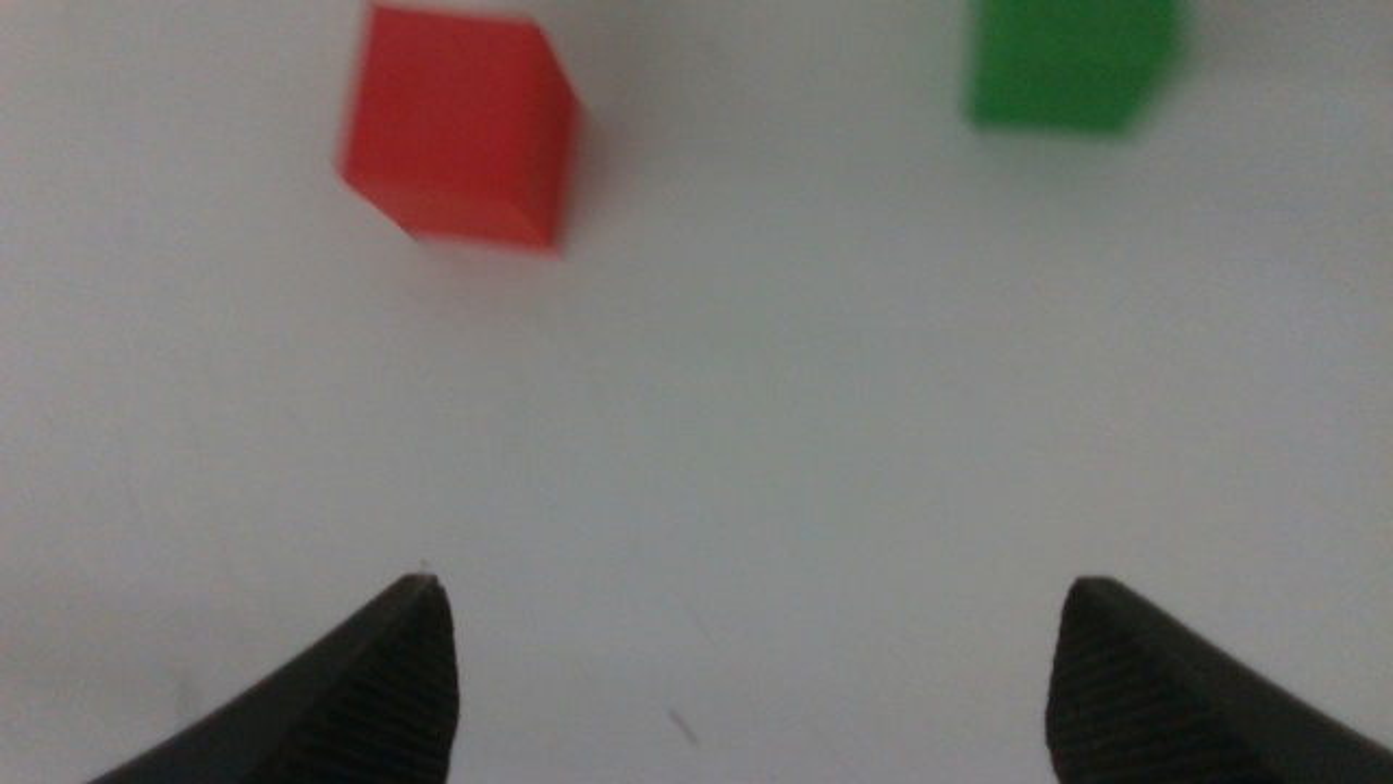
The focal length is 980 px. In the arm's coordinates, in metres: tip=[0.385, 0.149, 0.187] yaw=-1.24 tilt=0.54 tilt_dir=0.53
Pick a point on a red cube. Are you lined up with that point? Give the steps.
Red cube: pixel (466, 109)
Spot straight below the gripper: (791, 602)
Offset right in the image ≈ -0.085 m
Offset up in the image ≈ 0.133 m
Image right, in the arm's axes = (cos(yaw), sin(yaw)) = (cos(-1.24), sin(-1.24)) = (0.325, -0.946)
Image up, in the arm's axes = (-sin(yaw), cos(yaw)) = (0.946, 0.325)
Move = offset right · image right + offset up · image up = -0.085 · (0.325, -0.946) + 0.133 · (0.946, 0.325) = (0.098, 0.124) m
Goal = tip + move = (0.385, 0.149) + (0.098, 0.124) = (0.483, 0.273) m
Distance to move = √(0.098² + 0.124²) = 0.158 m
Lined up (within 0.02 m)? 0.158 ≥ 0.02, so no
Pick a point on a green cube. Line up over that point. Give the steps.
Green cube: pixel (1076, 55)
Spot straight below the gripper: (791, 602)
Offset right in the image ≈ 0.078 m
Offset up in the image ≈ 0.144 m
Image right, in the arm's axes = (cos(yaw), sin(yaw)) = (cos(-1.24), sin(-1.24)) = (0.325, -0.946)
Image up, in the arm's axes = (-sin(yaw), cos(yaw)) = (0.946, 0.325)
Move = offset right · image right + offset up · image up = 0.078 · (0.325, -0.946) + 0.144 · (0.946, 0.325) = (0.162, -0.027) m
Goal = tip + move = (0.385, 0.149) + (0.162, -0.027) = (0.547, 0.122) m
Distance to move = √(0.162² + (-0.027)²) = 0.164 m
Lined up before moving (within 0.02 m)? 0.164 ≥ 0.02, so no
